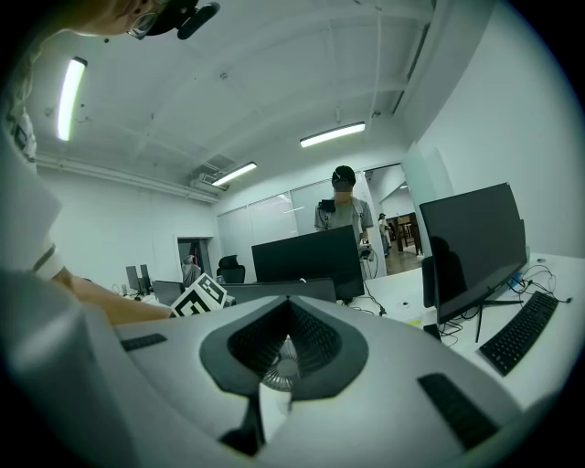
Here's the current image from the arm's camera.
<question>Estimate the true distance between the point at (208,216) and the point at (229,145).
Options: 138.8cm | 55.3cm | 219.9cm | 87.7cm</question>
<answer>219.9cm</answer>
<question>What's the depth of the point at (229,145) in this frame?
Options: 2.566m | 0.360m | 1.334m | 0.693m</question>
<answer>2.566m</answer>
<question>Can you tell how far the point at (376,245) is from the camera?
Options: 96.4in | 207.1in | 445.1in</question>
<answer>96.4in</answer>
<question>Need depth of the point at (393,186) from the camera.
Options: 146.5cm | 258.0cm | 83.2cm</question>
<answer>258.0cm</answer>
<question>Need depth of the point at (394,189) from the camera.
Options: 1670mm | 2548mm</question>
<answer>2548mm</answer>
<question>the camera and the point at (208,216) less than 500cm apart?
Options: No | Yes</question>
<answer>Yes</answer>
